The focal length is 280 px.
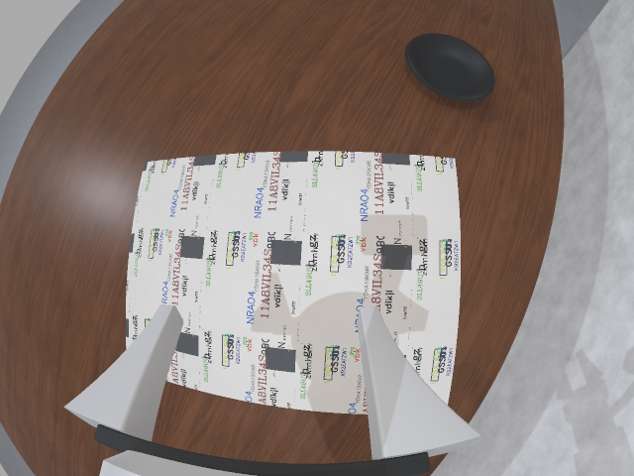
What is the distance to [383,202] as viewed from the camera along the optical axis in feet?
0.683

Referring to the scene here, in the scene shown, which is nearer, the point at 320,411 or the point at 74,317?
the point at 320,411

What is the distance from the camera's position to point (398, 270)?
19.9 cm

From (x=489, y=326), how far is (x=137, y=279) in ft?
1.026

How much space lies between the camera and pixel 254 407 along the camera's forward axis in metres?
0.194

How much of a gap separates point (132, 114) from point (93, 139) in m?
0.072

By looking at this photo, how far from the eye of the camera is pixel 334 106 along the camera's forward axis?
0.226 metres

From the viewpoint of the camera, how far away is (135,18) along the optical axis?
305 millimetres

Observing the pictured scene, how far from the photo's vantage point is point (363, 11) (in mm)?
245

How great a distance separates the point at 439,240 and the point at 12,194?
0.673 meters

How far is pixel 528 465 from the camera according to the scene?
0.856ft

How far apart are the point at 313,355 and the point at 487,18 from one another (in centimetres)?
43.7

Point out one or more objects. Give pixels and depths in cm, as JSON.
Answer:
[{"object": "bowl", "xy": [450, 66], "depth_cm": 21.7}]

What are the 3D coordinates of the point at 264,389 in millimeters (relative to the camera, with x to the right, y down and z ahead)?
(-42, 121, 196)

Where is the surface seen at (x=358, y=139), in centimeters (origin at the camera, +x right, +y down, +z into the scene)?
(3.4, -8.2, 21.9)

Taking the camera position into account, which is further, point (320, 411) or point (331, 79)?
point (331, 79)

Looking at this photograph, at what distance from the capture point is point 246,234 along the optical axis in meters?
0.216

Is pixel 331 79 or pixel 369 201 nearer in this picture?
pixel 369 201
